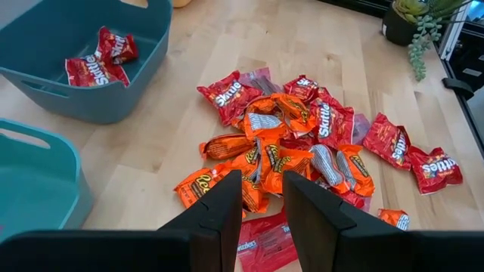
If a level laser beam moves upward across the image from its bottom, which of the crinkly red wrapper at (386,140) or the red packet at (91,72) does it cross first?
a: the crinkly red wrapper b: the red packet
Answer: a
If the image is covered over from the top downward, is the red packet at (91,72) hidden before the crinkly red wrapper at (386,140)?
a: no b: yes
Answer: b
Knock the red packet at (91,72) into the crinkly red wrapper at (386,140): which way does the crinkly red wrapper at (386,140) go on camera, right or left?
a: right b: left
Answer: a
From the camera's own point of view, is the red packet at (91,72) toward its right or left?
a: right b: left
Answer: b
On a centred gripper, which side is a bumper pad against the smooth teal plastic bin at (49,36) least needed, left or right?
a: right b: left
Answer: a
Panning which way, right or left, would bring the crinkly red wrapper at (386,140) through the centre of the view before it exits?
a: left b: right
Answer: b
